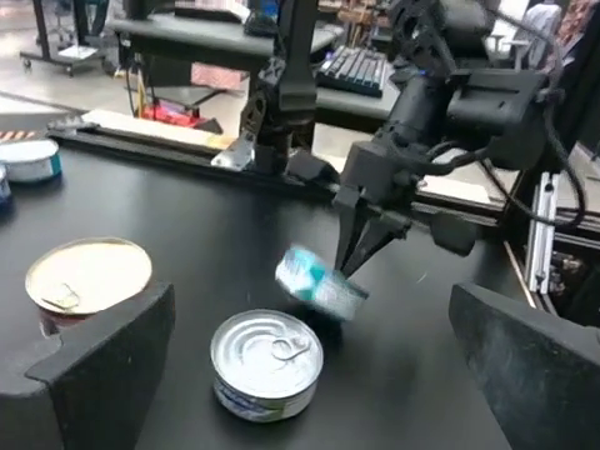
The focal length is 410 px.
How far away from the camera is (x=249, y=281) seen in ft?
1.389

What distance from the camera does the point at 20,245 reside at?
418mm

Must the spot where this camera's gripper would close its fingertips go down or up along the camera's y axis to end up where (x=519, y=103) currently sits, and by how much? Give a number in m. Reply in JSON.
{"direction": "up", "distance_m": 0.113}

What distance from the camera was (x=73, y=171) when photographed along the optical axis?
569mm

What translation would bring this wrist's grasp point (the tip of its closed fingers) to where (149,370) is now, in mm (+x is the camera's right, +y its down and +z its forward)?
(-38, 12, -22)

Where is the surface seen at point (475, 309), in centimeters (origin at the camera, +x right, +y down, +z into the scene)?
(4.1, 2.0, 9.7)

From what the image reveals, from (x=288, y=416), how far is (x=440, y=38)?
12.79 inches

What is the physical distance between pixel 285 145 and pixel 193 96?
3.141 meters

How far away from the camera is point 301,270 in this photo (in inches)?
14.48

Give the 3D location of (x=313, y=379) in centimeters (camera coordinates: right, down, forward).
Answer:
(0.9, 11.3, 29.4)

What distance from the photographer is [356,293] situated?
1.244 feet

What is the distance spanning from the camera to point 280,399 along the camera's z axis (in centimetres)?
27.9

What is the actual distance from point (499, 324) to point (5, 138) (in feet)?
10.177

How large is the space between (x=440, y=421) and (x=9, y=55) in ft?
16.913

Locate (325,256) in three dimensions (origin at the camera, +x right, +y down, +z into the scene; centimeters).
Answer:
(2.9, 3.8, 48.0)

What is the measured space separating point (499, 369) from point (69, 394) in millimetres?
84

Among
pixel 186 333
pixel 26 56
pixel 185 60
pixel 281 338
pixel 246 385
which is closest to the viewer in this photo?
pixel 246 385

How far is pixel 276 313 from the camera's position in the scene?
1.125 ft

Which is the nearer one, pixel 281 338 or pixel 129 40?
pixel 281 338

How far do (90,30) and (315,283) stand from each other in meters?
4.926

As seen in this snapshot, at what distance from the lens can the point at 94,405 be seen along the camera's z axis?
6.6 cm

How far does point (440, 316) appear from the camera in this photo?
16.51 inches

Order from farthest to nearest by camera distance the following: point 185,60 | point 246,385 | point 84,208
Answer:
point 185,60, point 84,208, point 246,385

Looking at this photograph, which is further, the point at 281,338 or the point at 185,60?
the point at 185,60

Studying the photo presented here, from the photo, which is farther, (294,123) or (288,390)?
(294,123)

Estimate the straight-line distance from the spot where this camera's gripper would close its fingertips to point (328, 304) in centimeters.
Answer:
26.3

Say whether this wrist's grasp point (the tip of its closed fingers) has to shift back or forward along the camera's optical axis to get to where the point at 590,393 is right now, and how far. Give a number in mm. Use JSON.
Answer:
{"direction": "back", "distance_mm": 42}
